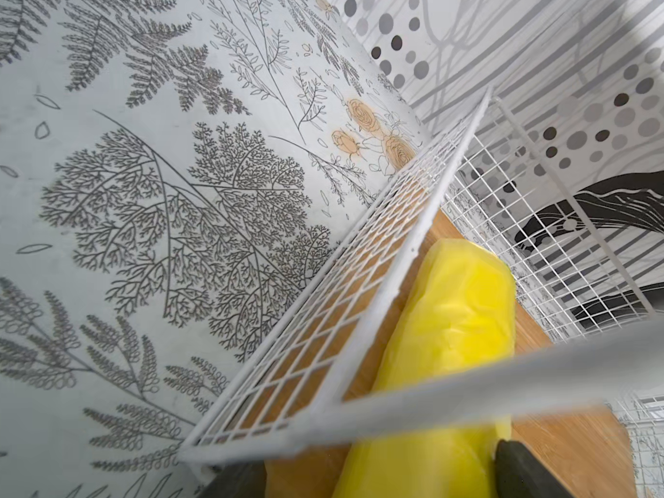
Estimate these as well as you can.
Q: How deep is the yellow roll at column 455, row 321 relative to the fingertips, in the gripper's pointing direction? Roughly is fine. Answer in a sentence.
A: Moving straight along its axis, the tool tip reaches the level of the yellow roll at column 455, row 321 after 4 centimetres.
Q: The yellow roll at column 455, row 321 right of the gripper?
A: yes
